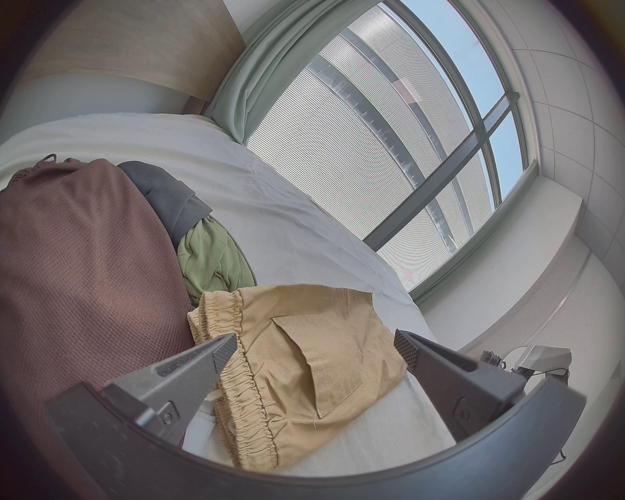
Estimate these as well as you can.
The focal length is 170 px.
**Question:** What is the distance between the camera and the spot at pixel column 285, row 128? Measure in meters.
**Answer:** The camera is 0.89m from the spot at pixel column 285, row 128.

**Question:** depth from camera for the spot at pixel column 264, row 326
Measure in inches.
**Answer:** 7in.

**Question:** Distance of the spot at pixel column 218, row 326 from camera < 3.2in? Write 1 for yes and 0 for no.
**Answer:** 0

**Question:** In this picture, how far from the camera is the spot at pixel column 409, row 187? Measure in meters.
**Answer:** The spot at pixel column 409, row 187 sits about 1.30m away.

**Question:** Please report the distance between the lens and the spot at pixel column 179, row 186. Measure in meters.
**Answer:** Estimated at 0.18m.

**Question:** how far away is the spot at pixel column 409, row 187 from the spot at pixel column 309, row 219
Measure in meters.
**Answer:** Roughly 1.13m in a straight line.

